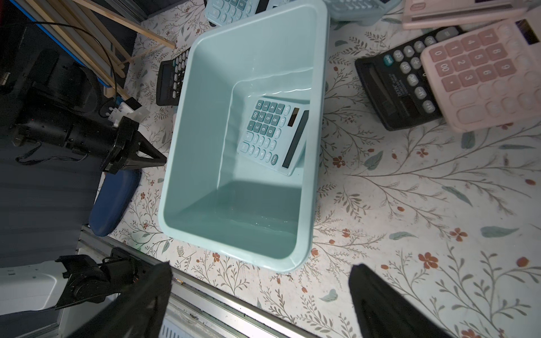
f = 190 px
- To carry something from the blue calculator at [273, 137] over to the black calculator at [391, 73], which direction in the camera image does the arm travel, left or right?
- right
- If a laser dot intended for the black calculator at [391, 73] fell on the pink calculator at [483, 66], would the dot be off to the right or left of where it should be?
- right
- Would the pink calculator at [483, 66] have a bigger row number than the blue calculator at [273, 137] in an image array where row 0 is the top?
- no
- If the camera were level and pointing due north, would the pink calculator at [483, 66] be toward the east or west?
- east
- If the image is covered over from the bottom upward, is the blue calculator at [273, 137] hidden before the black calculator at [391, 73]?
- yes
